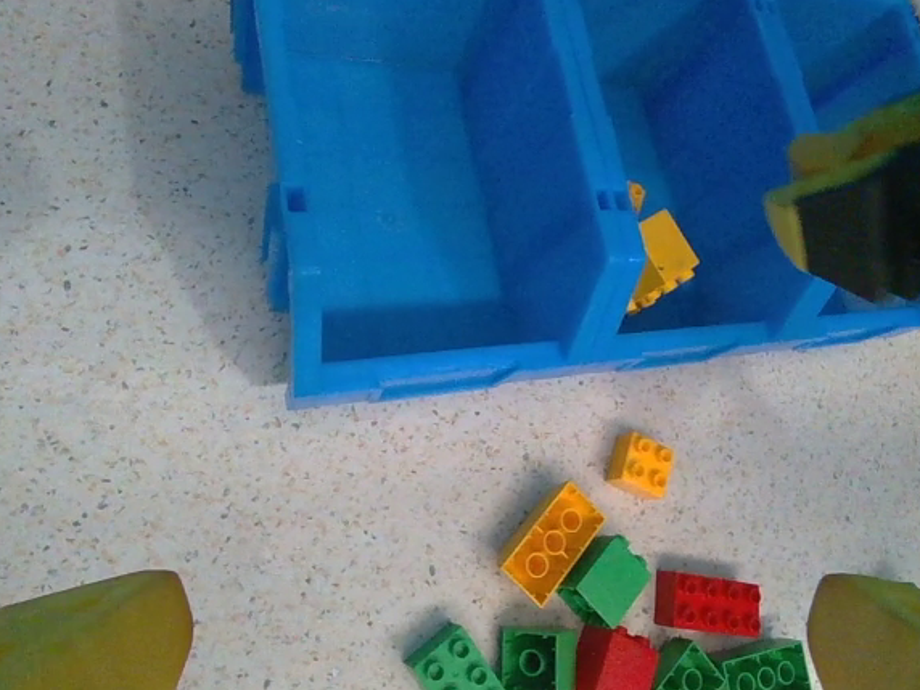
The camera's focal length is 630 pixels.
Would denying that the green brick at (x=457, y=679) is to the left of the small red brick at (x=618, y=663) be a mistake?
A: yes B: no
A
Looking from the camera, where would a wedge on the small red brick at (x=618, y=663) stop it from drifting sideways into the green brick at (x=457, y=679), left or right?
A: right B: left
B
